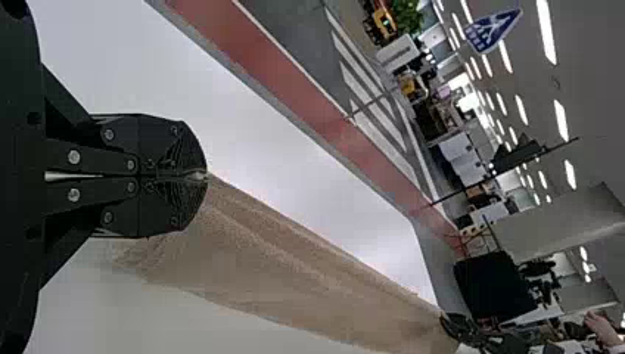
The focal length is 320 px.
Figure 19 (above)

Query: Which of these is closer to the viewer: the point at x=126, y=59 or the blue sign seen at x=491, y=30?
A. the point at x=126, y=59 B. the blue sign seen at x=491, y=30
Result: A
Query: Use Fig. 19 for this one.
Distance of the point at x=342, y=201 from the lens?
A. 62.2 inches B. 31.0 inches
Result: B
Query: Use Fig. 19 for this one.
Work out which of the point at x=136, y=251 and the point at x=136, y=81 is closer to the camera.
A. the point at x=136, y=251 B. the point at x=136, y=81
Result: A
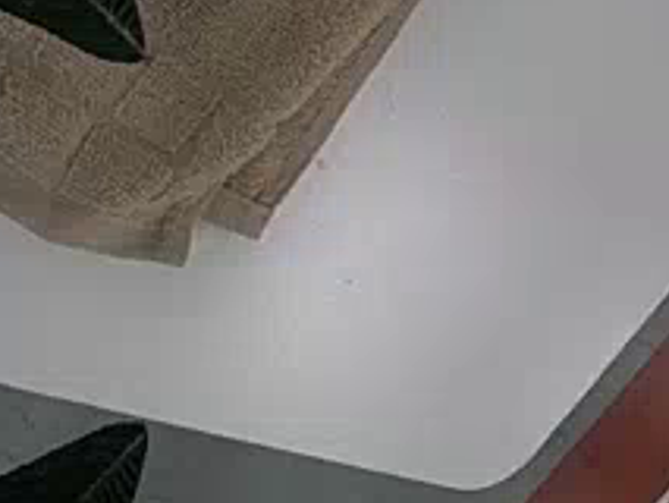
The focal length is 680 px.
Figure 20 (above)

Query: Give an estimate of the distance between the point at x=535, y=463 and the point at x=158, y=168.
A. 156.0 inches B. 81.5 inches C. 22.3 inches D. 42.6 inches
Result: B
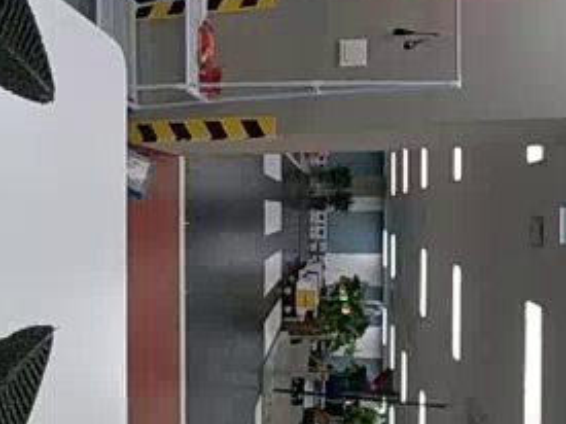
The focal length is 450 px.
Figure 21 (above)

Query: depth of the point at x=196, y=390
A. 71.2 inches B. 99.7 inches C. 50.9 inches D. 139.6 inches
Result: D
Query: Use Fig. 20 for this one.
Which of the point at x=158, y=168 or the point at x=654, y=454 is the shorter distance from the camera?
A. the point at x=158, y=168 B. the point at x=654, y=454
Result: A
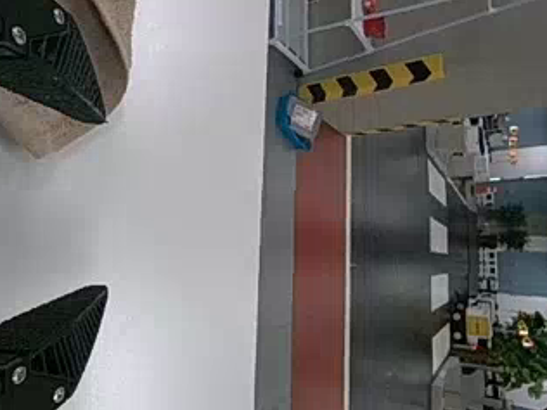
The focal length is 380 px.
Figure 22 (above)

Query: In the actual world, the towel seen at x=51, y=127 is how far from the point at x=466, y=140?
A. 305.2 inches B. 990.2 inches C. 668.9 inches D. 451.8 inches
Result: A
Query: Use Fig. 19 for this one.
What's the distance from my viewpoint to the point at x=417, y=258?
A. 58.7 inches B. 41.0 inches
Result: B
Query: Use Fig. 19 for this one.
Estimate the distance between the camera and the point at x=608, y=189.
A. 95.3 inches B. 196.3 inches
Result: B
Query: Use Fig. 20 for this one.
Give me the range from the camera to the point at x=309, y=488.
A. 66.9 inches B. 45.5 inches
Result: A
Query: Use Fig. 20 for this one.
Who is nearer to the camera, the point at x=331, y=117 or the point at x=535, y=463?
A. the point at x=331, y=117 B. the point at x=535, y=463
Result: A
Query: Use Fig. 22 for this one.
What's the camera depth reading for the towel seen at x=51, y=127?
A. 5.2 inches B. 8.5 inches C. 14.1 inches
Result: B
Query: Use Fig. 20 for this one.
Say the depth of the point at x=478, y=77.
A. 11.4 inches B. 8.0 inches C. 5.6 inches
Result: A
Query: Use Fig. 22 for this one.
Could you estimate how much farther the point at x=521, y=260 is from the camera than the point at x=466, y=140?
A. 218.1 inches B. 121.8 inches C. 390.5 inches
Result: A
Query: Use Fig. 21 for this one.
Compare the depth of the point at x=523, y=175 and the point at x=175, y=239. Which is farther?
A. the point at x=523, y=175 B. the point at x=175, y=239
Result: A
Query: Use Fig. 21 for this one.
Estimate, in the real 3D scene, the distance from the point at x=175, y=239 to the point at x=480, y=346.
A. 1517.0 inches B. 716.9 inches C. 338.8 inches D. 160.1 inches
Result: D
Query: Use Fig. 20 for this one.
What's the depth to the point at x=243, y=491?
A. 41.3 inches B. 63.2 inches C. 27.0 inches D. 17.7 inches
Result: B
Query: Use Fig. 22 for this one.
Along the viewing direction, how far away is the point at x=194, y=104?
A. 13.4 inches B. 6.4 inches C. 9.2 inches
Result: A
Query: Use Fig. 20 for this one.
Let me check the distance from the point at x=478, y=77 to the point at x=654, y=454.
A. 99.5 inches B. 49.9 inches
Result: A
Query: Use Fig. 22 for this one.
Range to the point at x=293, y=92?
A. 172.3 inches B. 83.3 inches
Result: B
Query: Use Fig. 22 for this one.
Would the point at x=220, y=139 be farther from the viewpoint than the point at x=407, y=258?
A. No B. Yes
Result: A
